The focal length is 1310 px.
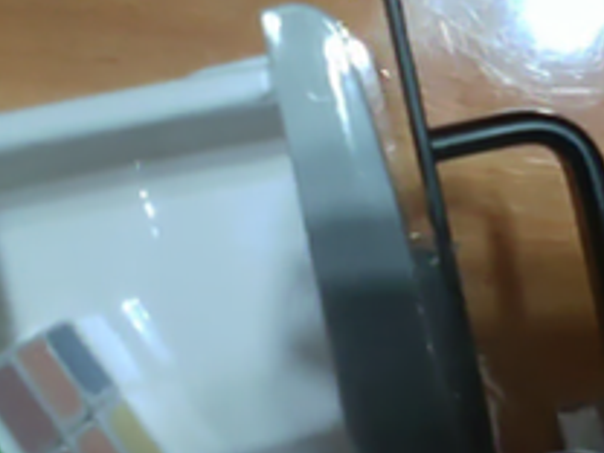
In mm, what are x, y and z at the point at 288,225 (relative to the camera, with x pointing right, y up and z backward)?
(-3, 0, -271)

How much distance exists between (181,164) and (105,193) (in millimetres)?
16

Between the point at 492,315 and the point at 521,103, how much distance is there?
0.198 ft

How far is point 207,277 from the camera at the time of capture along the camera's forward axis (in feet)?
0.893

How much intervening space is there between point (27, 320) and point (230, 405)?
44 mm

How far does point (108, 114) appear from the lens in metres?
0.198

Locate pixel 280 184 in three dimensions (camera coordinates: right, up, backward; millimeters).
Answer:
(-4, 9, -270)

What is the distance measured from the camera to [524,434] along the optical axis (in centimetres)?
37.0

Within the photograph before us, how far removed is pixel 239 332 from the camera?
27.3cm

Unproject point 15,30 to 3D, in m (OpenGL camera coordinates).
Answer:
(-0.080, 0.055, -0.377)

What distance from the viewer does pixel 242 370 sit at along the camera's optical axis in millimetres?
273

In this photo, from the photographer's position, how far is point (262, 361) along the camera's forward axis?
273 millimetres

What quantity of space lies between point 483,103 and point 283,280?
0.383 ft

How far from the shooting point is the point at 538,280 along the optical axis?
367 millimetres

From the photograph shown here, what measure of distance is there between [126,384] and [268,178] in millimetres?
50

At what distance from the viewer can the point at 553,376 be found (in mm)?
369

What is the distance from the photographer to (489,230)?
36.8 cm
